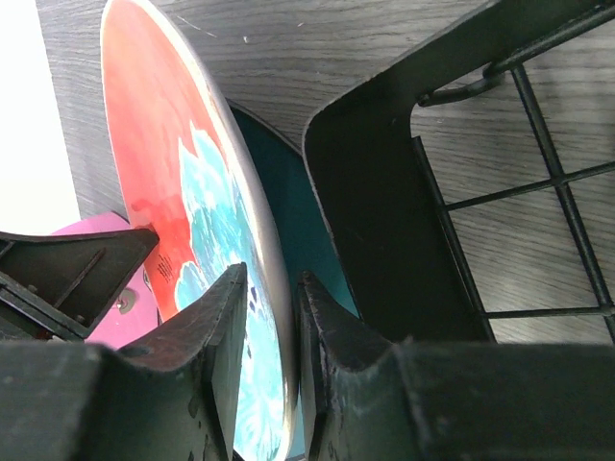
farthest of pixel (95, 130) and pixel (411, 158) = pixel (95, 130)
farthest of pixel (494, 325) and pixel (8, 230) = pixel (8, 230)
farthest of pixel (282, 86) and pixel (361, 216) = pixel (282, 86)
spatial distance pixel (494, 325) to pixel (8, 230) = 51.8 centimetres
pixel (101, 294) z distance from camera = 23.2 centimetres
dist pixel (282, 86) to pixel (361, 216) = 10.6 centimetres
